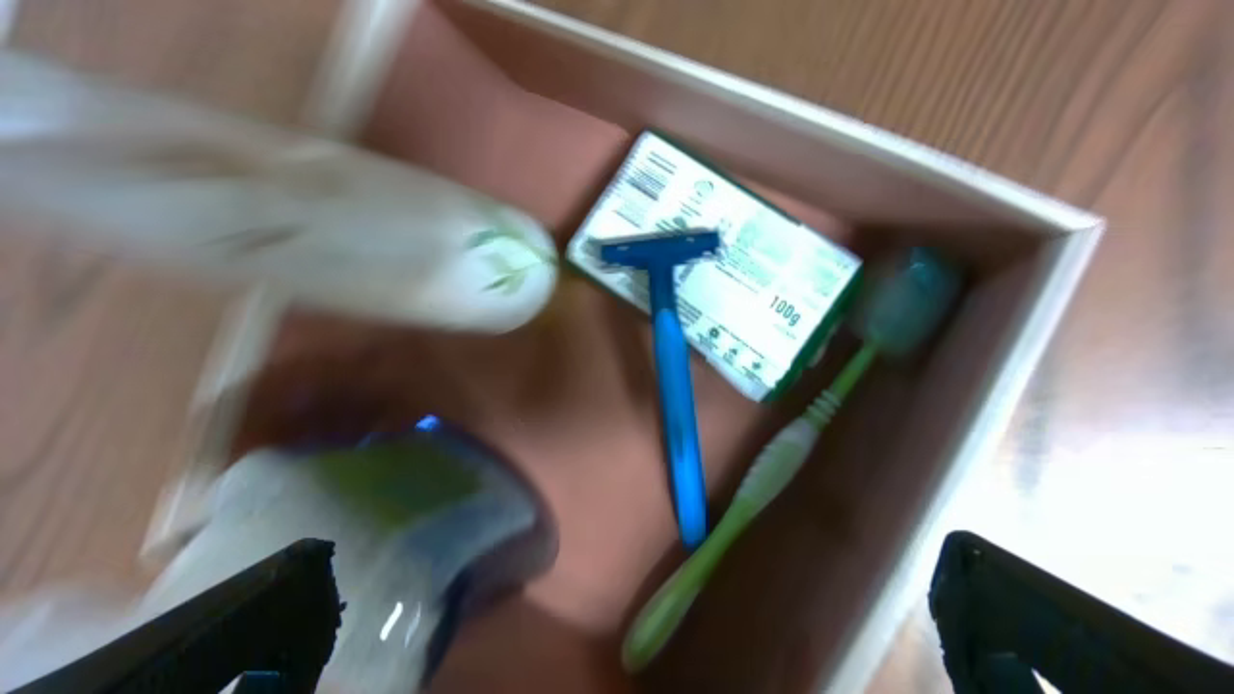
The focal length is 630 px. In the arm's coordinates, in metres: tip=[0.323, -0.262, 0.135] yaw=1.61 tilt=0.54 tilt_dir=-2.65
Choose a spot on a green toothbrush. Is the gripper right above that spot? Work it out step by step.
Green toothbrush: pixel (914, 290)
Spot straight below the gripper: (716, 448)
Offset right in the picture ≈ 0.067 m
Offset up in the picture ≈ 0.056 m
Picture right, in the arm's axes = (cos(yaw), sin(yaw)) = (cos(1.61), sin(1.61)) = (-0.039, 0.999)
Picture up, in the arm's axes = (-sin(yaw), cos(yaw)) = (-0.999, -0.039)
Move = offset right * picture right + offset up * picture up = 0.067 * (-0.039, 0.999) + 0.056 * (-0.999, -0.039) = (-0.059, 0.065) m
Goal = tip + move = (0.323, -0.262) + (-0.059, 0.065) = (0.264, -0.197) m
Distance to move = sqrt((-0.059)^2 + 0.065^2) = 0.088 m
Lined up (within 0.02 m)? 0.088 >= 0.02, so no
